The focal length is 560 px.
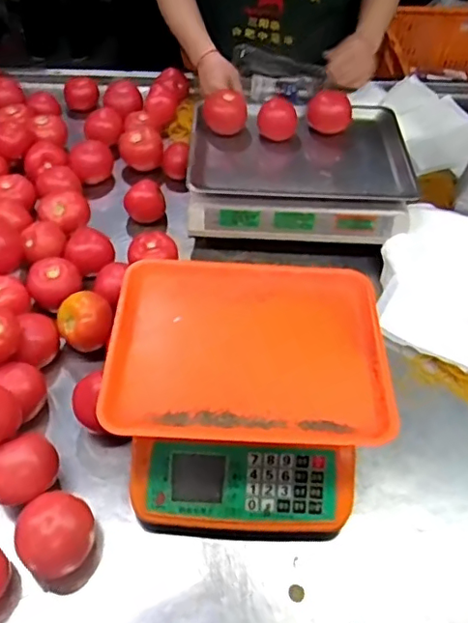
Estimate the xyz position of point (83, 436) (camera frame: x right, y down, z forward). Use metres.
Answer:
(-0.183, 0.151, 0.691)

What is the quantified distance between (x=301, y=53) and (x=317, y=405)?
0.862 m

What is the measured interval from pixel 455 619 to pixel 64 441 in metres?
0.463

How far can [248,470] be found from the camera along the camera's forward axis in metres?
0.595

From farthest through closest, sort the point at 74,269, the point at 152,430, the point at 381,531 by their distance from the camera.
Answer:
1. the point at 74,269
2. the point at 381,531
3. the point at 152,430

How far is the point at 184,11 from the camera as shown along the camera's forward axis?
3.590 ft

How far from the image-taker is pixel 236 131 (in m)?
0.916

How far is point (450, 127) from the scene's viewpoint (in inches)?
44.61

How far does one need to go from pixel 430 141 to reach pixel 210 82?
0.437m

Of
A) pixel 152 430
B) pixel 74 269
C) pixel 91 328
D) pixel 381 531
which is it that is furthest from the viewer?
pixel 74 269

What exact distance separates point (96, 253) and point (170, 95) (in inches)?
17.67

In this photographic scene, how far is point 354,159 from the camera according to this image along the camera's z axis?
95.1 centimetres

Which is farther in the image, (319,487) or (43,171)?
(43,171)

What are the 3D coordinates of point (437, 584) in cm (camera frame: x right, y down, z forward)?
(21.0, 28.2, 59.7)

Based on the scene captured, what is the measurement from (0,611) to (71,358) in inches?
11.87

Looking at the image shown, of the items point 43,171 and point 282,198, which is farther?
point 43,171

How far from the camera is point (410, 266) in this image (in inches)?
32.73

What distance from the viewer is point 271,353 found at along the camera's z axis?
2.086ft

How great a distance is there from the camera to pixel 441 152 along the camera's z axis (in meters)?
1.074

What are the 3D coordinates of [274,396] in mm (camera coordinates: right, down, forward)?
(43, 90, 602)

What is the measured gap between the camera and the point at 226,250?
917 millimetres

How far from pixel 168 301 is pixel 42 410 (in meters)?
0.221

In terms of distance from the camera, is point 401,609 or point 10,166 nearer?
point 401,609
